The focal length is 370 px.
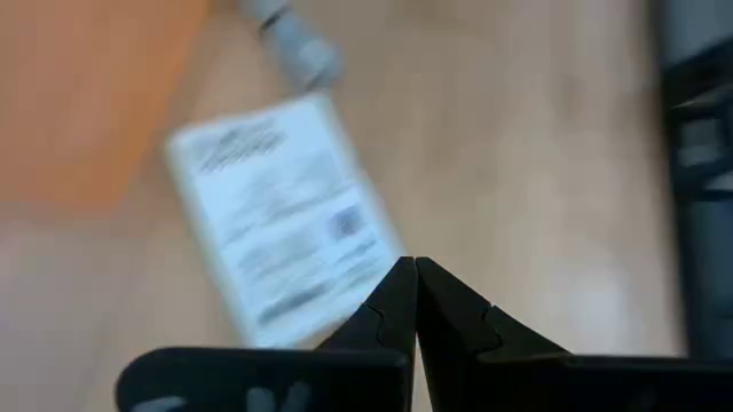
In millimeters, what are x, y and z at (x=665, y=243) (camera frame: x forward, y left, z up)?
(266, -215, -24)

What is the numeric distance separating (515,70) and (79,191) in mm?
290

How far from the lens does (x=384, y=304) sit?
0.074m

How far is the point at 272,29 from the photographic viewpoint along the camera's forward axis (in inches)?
9.07

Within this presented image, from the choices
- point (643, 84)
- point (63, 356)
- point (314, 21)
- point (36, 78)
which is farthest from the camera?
point (643, 84)

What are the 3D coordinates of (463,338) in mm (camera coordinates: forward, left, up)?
(62, -16, -21)

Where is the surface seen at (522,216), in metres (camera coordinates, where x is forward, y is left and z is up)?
(0.241, -0.100, -0.004)

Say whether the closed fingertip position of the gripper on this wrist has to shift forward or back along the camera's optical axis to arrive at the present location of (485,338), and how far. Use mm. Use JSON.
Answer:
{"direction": "back", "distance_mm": 48}

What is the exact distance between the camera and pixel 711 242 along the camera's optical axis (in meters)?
0.265

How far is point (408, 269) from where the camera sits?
0.311 feet

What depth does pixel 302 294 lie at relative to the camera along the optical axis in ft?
0.578

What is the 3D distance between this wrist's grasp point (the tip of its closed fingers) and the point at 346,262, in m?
0.081

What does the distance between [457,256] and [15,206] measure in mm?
224

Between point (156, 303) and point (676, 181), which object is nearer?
point (156, 303)

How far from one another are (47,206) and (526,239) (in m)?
0.261

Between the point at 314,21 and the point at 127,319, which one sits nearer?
the point at 127,319

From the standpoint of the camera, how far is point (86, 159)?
0.607 ft

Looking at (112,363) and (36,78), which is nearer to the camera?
(112,363)

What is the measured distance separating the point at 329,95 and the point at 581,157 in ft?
0.616

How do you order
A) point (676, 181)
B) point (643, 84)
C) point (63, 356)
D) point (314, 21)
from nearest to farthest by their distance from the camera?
point (63, 356) → point (314, 21) → point (676, 181) → point (643, 84)

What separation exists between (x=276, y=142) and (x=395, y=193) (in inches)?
2.94

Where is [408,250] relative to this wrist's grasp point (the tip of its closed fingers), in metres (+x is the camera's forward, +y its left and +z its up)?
(0.104, -0.012, -0.004)

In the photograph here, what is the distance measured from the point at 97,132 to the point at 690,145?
1.317ft

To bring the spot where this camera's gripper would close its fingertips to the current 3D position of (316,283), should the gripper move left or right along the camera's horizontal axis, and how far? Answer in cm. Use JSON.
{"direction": "left", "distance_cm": 3.6}

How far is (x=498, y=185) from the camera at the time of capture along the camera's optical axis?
24.4cm

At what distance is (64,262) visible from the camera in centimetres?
16.9

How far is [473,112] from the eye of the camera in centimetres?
25.8
